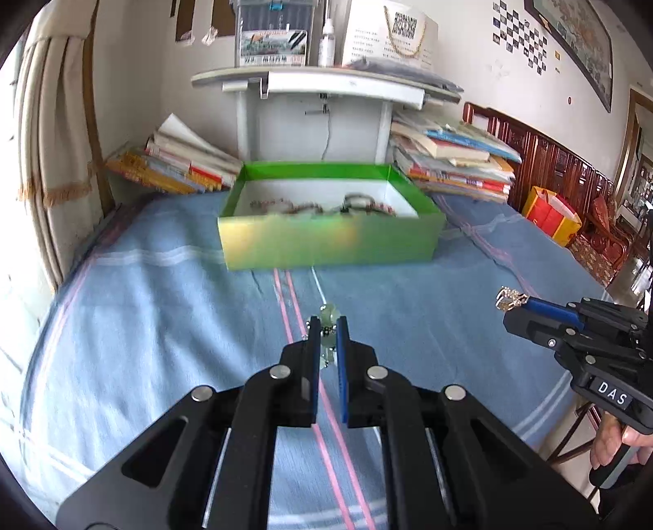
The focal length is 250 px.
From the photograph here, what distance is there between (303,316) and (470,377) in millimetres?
183

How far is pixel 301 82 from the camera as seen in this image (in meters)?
0.278

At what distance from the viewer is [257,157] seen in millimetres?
596

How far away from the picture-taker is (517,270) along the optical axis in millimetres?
328

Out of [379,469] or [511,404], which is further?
[511,404]

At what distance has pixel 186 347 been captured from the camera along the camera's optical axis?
20.8 cm

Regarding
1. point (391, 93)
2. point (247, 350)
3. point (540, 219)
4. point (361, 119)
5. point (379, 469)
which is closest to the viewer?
point (379, 469)

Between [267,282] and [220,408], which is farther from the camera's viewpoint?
[267,282]

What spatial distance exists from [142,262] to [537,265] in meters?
0.659

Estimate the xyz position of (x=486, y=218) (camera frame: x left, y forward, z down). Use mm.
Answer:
(-347, 460, -100)

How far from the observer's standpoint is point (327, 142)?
0.617 meters

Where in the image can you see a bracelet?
[328,327]

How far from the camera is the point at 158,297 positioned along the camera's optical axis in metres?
0.250

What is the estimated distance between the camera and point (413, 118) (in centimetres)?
45.4

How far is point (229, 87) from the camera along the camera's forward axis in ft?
0.922

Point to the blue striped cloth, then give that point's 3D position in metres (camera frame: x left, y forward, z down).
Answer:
(162, 311), at (0.183, 0.237, 0.053)

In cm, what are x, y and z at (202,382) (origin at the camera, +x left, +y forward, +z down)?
(10.8, 18.4, 10.3)

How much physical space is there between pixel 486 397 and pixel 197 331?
0.293m
